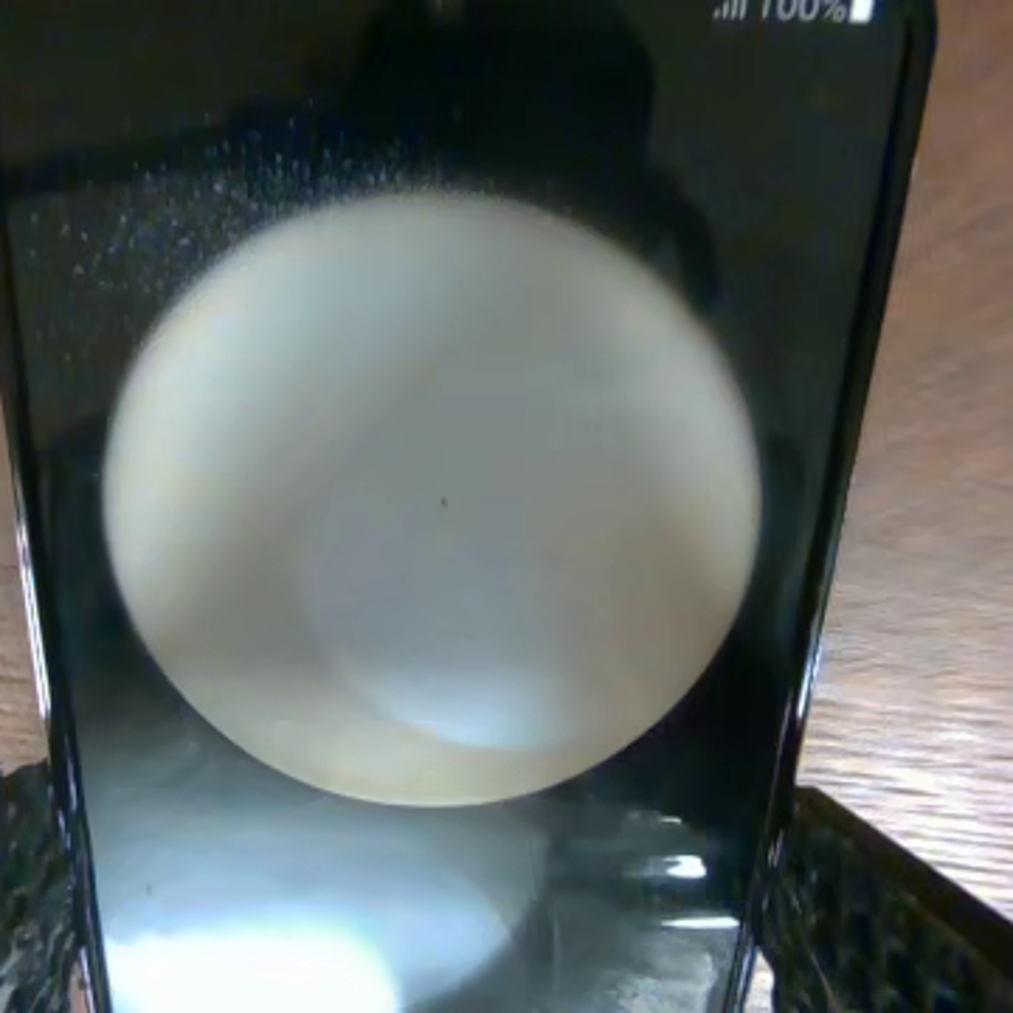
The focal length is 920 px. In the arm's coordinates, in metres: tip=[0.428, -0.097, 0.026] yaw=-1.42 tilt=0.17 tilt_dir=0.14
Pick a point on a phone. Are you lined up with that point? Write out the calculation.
Phone: pixel (437, 507)
Going straight down, the gripper lands at: (428, 831)
Error right in the picture ~ 0.001 m
Error up in the picture ~ 0.038 m
Picture right, in the arm's axes = (cos(yaw), sin(yaw)) = (cos(-1.42), sin(-1.42)) = (0.150, -0.989)
Picture up, in the arm's axes = (-sin(yaw), cos(yaw)) = (0.989, 0.150)
Move = error right * picture right + error up * picture up = 0.001 * (0.150, -0.989) + 0.038 * (0.989, 0.150) = (0.038, 0.005) m
Target = tip + move = (0.428, -0.097) + (0.038, 0.005) = (0.466, -0.092) m
Length of the move = sqrt(0.038**2 + 0.005**2) = 0.038 m
Lined up (within 0.02 m)? 0.038 >= 0.02, so no
